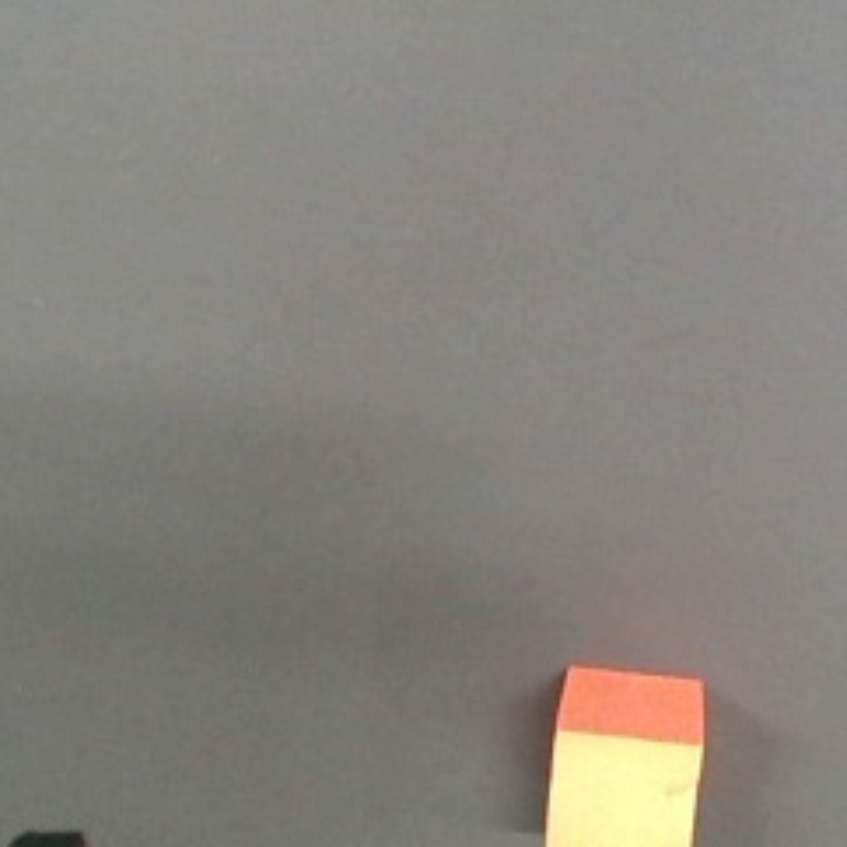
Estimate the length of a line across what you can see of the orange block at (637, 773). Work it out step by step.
True span ~ 5.8 cm
Edge pixels: (555, 765), (698, 780)
Span in pixels = sqrt((698 - 555)**2 + (780 - 765)**2) = 144 px
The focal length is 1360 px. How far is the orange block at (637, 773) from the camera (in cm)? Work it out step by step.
Depth = focal length * true span / span in pixels = 1360 * 5.8 / 144 = 54.8 cm
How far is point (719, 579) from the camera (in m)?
0.592
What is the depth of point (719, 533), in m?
0.587
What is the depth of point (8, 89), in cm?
56.9
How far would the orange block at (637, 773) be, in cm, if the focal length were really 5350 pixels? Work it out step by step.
Depth = focal length * true span / span in pixels = 5350 * 5.8 / 144 = 215.5 cm
